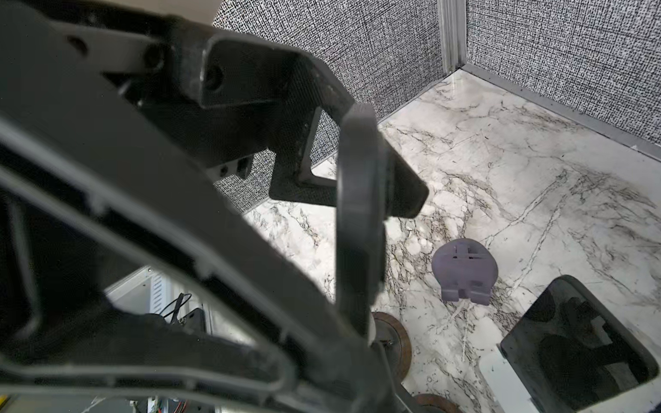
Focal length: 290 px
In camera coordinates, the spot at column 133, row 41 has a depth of 7.8 cm.
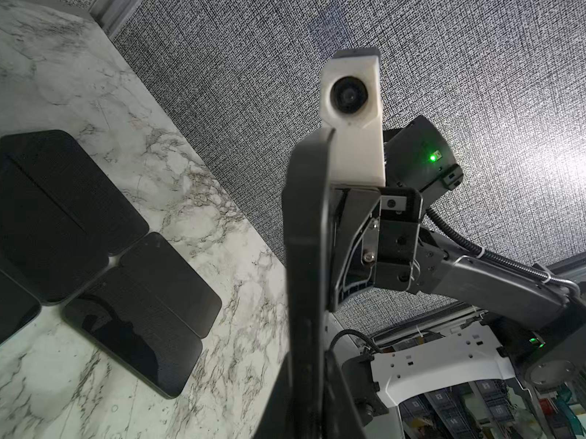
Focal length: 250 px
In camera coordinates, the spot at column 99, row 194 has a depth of 31.9 cm.
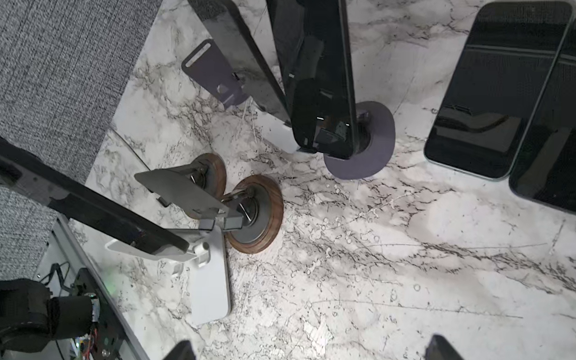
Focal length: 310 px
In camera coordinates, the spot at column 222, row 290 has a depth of 38.3 cm.
